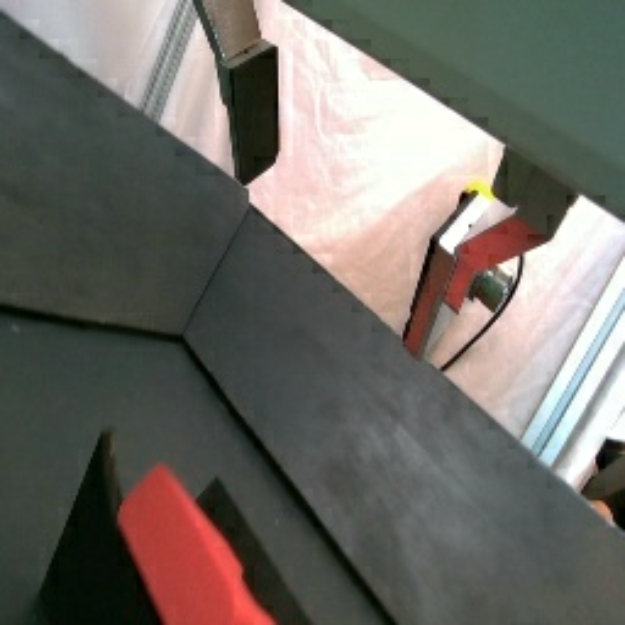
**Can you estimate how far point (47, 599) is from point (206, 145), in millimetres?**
About 751 millimetres, straight-line.

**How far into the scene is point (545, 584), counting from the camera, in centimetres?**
I'd say 33.1 centimetres.

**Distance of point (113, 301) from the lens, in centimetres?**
Around 40.3 centimetres.

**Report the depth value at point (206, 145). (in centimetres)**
82.6 centimetres or so.

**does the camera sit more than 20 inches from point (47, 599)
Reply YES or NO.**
NO

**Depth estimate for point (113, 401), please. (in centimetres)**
32.7 centimetres, roughly.

